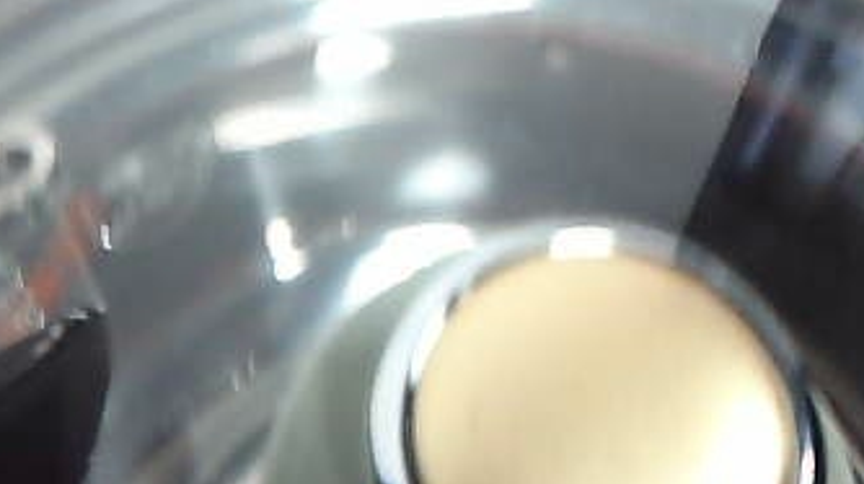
Operator: how much do we shift the wrist sideways to center the fingers on the knob seen at (604, 451)
[inches]
Robot: Right: 0.4 inches.
